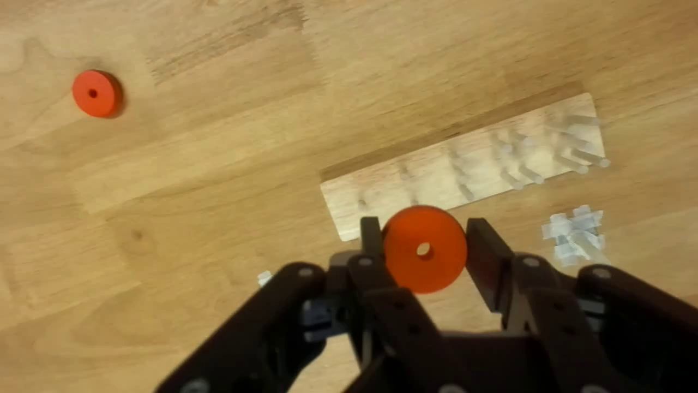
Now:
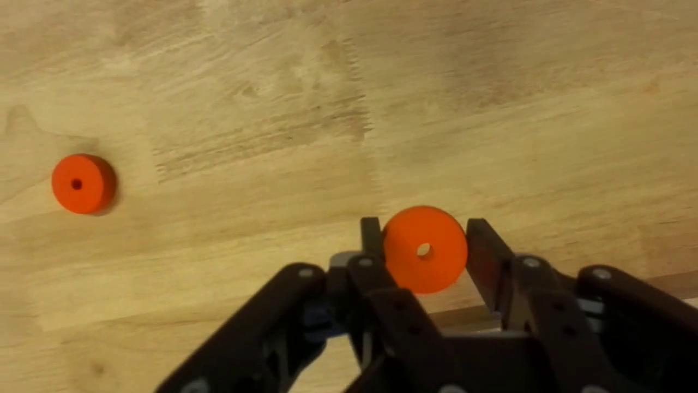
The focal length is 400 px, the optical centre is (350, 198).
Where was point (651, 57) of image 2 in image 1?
out of view
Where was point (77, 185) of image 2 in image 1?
[94, 94]
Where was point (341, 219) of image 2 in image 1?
[296, 92]
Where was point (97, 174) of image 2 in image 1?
[107, 84]
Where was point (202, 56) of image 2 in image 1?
out of view
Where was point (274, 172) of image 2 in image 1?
[241, 64]
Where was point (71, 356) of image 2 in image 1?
[115, 229]
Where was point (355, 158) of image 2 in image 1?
[299, 43]
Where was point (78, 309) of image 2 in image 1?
[113, 193]
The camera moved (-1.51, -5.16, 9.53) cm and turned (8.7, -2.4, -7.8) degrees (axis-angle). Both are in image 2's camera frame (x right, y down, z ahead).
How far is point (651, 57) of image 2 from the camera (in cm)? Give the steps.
Same point in image 1: out of view, so can't triangulate
Depth ~ 20.5 cm
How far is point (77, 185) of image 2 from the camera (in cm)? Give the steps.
Same point in image 1: (94, 94)
Lens distortion: small
With the camera's turn undone = (94, 94) rotated by (-8.7, 2.4, 7.8) degrees = (136, 128)
Shift in x = 136 - 77 = 59 px
Pixels from centre = 136 - 350 = -214 px
Depth = (focal length * move right - pixels from centre * move ahead) / shift = (400 * (-1.51) - (-214) * 9.53) / 59 = (-604 - (-2039.42)) / 59 = 1435.42 / 59 = 24.3 cm
